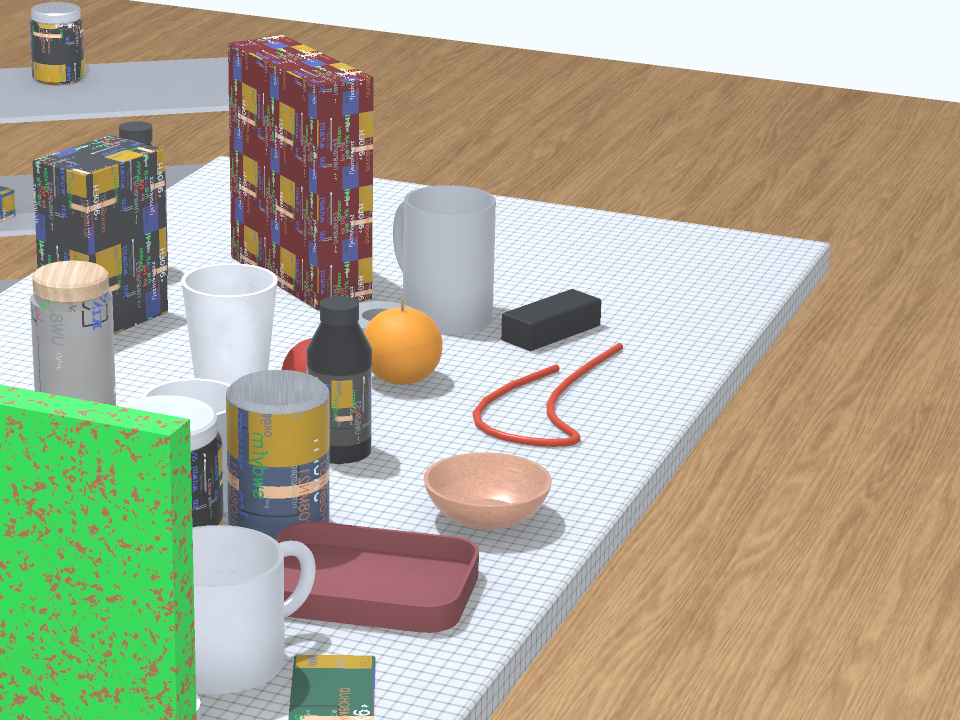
[INFO] shallower of point <392, 34> and the tray located at <382, 576>: The tray located at <382, 576>.
[INFO] the can located at <277, 450> camera distance: 1.81 metres.
[INFO] deeper object, point <295, 414> vs point <559, 345>: Point <559, 345>.
[INFO] range to the jar located at <73, 331>: 1.93 metres.
[INFO] distance the can located at <277, 450> to the jar located at <73, 331>: 0.22 metres.
[INFO] the bottle located at <344, 377> distance from lens: 1.95 metres.
[INFO] point <494, 484> distance from lens: 1.92 metres.
[INFO] 3D dist the bottle located at <344, 377> to point <295, 414>: 0.15 metres.
